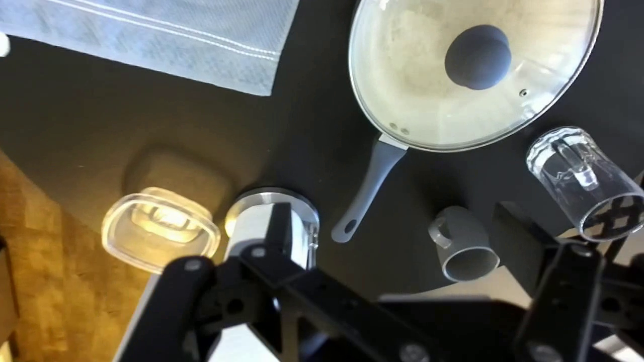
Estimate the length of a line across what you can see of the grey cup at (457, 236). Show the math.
True size ≈ 11.9 cm
Edge pixels: (444, 209), (477, 278)
Size in pixels = √((477 - 444)² + (278 - 209)²) = 76 px
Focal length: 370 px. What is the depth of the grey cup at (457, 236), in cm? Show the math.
Distance = focal length × true size / size in pixels = 370 × 11.9 / 76 = 57.9 cm
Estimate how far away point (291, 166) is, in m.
0.574
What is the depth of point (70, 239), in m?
1.655
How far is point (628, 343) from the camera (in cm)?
11.1
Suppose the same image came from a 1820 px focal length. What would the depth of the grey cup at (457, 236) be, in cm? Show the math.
Distance = focal length × true size / size in pixels = 1820 × 11.9 / 76 = 285.0 cm
